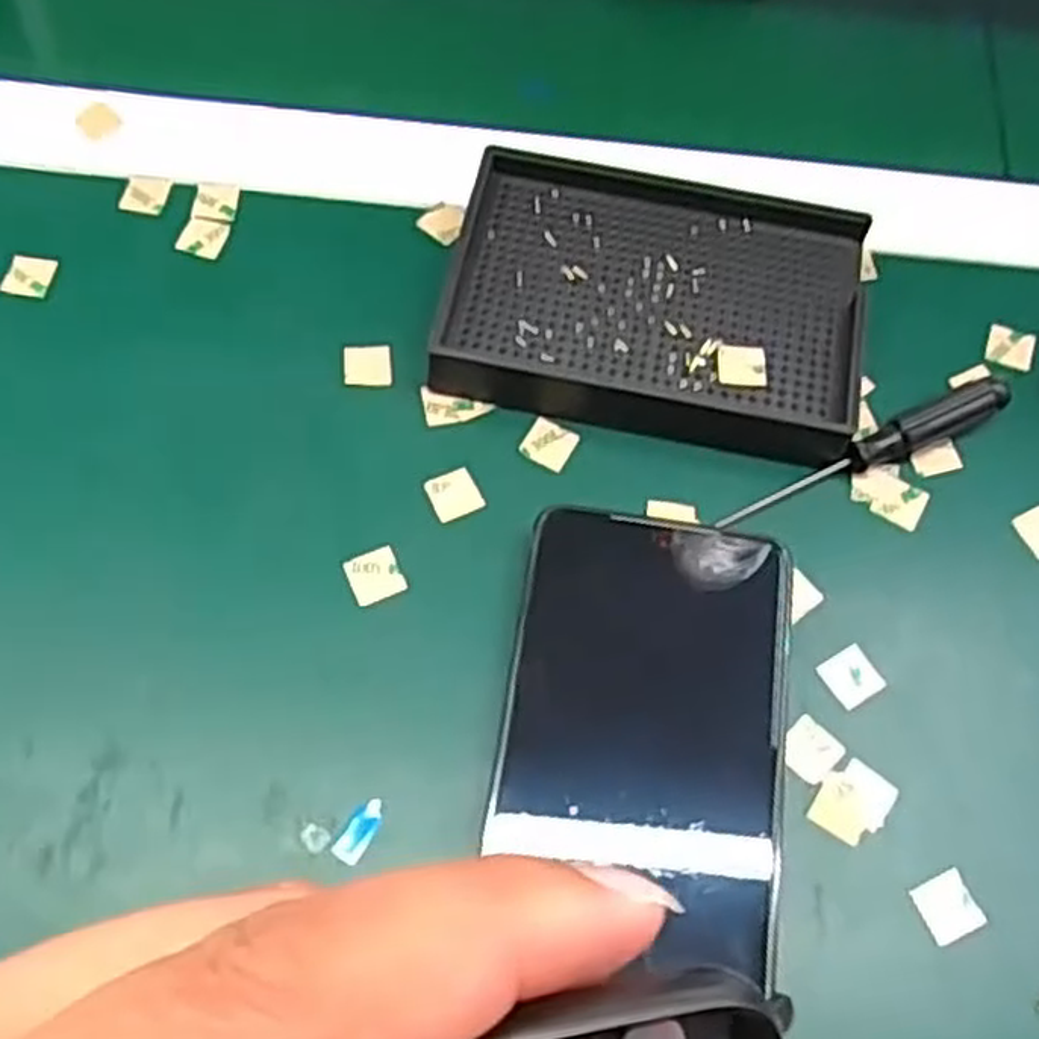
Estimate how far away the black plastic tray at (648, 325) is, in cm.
35.5
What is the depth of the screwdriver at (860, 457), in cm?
33.5
